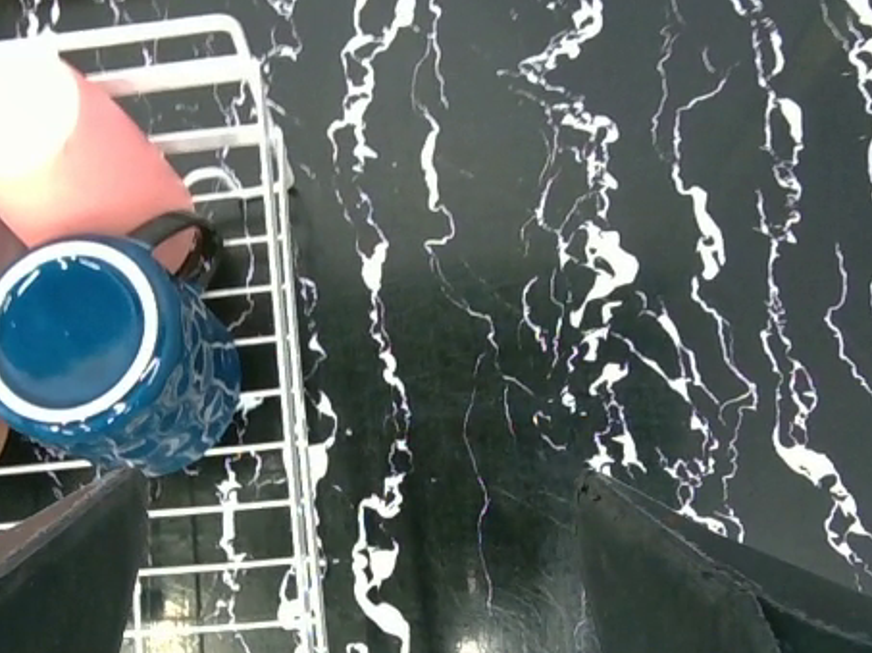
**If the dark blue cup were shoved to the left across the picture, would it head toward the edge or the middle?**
the edge

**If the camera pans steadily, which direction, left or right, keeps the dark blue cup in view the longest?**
left

